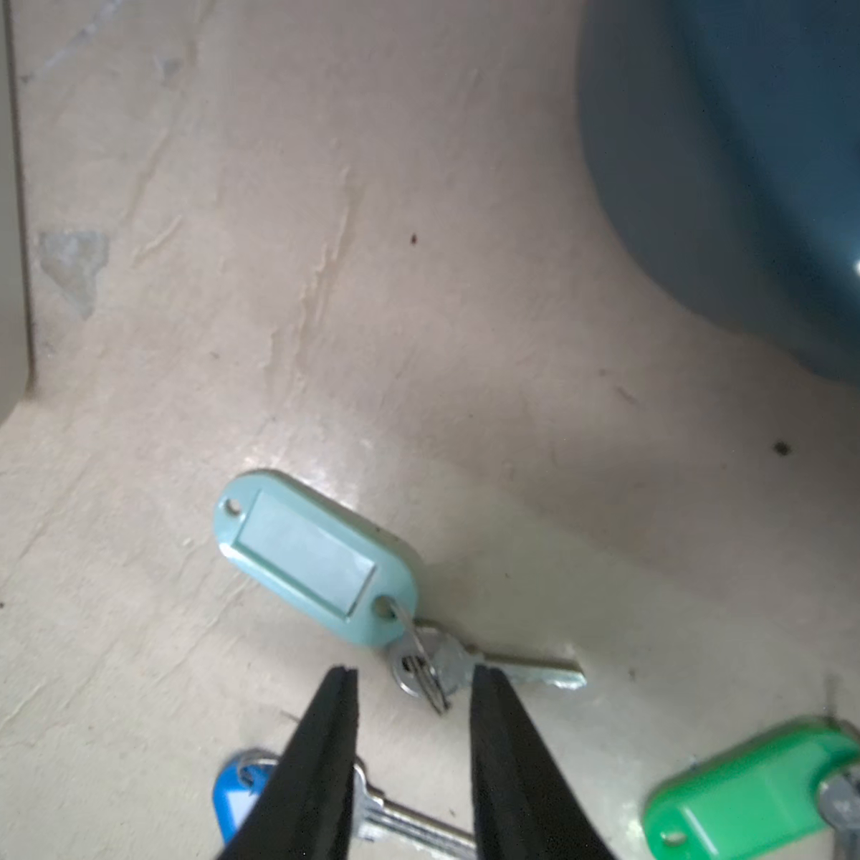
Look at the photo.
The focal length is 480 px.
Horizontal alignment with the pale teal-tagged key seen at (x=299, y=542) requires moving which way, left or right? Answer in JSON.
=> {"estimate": "left"}
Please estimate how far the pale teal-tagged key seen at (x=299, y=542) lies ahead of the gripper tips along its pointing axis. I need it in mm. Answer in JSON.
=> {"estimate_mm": 21}
